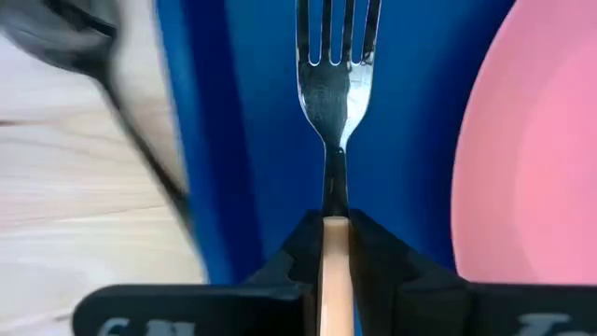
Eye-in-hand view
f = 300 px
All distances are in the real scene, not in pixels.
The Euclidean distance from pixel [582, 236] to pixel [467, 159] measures 8.6 cm.
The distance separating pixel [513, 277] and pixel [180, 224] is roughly 15.8 cm.
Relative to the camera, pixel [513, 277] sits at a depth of 14.2 cm.
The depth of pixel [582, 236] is 15.0 cm.
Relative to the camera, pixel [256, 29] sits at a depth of 12.2 cm.
